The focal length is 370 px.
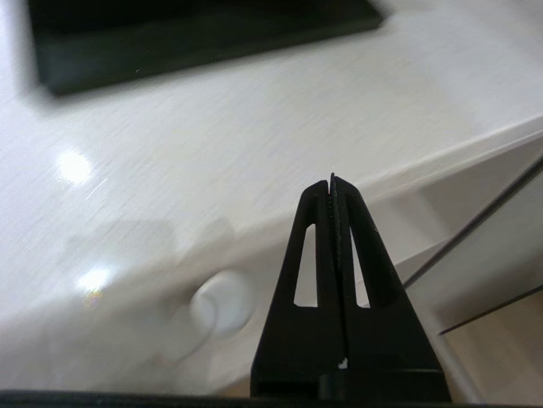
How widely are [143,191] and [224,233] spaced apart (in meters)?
0.07

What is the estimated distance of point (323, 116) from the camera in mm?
331

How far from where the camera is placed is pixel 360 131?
325mm

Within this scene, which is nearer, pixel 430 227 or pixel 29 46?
pixel 29 46

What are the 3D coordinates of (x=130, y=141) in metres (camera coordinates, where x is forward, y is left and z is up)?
(0.303, 0.114, 0.050)

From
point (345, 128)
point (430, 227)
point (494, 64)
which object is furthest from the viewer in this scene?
point (430, 227)

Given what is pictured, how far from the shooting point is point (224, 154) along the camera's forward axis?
0.30 metres

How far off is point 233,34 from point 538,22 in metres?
0.37

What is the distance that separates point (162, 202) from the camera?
27.7 centimetres

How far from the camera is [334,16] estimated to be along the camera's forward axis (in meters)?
0.40

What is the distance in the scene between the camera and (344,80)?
0.36 metres

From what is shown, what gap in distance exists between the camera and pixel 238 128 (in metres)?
0.32

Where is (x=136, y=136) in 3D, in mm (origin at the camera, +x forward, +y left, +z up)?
(306, 111, 55)

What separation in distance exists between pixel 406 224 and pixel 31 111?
0.65m

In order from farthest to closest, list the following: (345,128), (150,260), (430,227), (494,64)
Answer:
(430,227) → (494,64) → (345,128) → (150,260)

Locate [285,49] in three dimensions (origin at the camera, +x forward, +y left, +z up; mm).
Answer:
(373, -14, 159)

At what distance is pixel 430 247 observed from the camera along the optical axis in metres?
0.72

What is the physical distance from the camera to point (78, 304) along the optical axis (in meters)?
0.24

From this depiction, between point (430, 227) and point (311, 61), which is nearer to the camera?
point (311, 61)

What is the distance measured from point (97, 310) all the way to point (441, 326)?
0.91m

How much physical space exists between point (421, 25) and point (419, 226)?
441mm

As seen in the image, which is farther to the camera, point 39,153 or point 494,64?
point 494,64

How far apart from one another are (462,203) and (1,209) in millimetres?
681
